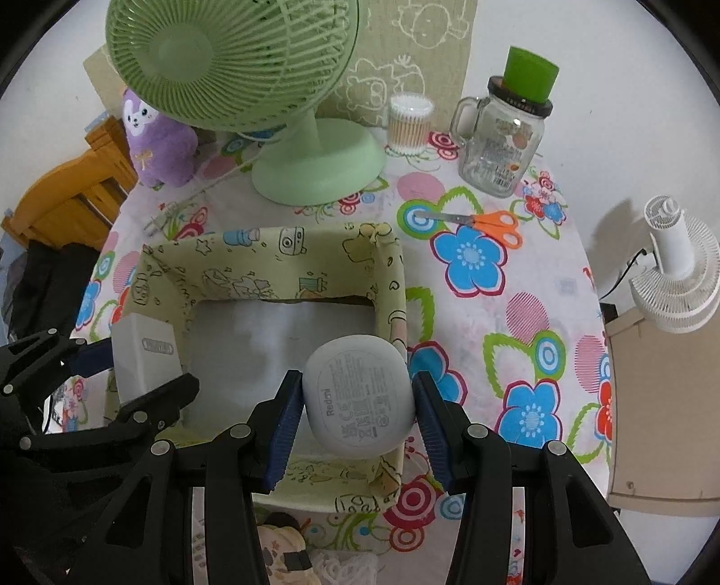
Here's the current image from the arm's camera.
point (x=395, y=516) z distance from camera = 7.1 inches
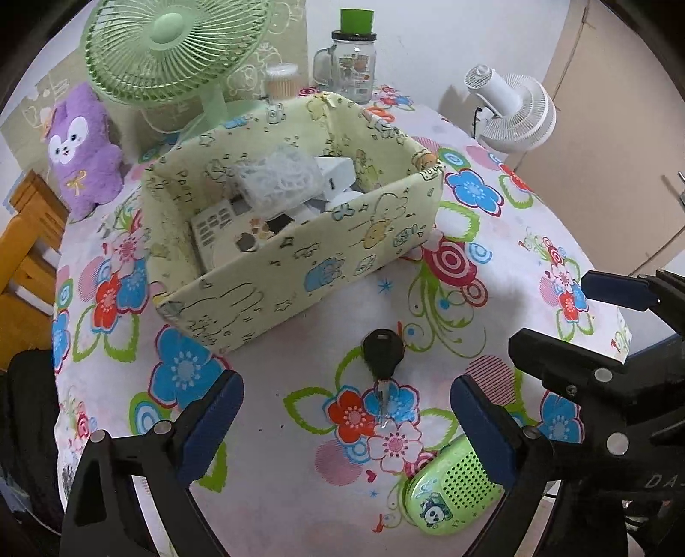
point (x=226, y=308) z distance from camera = 5.4 inches
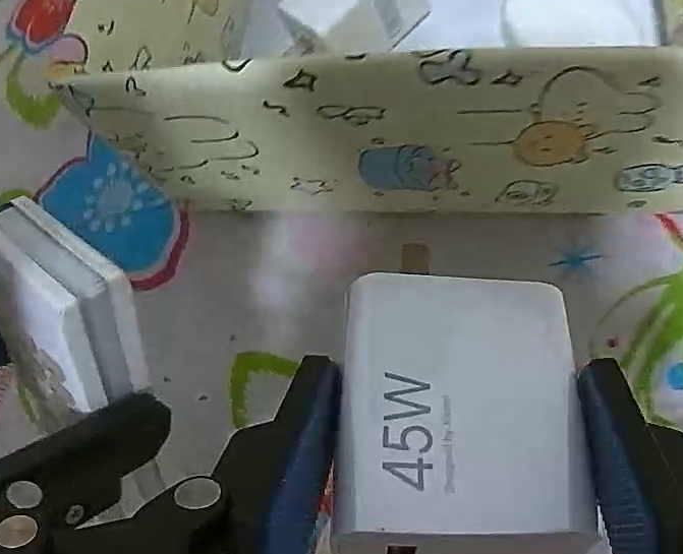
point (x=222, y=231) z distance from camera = 9.4 inches
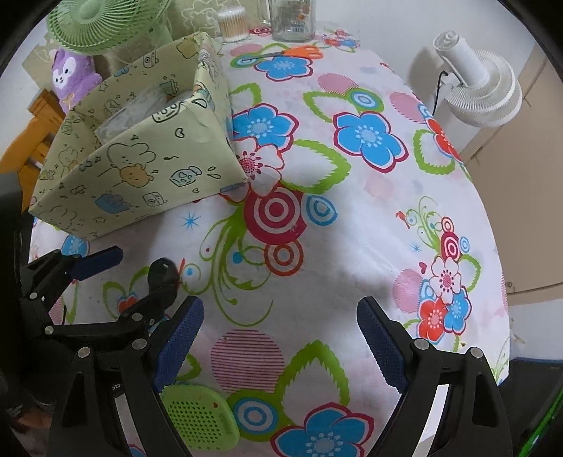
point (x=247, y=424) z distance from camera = 5.1 inches
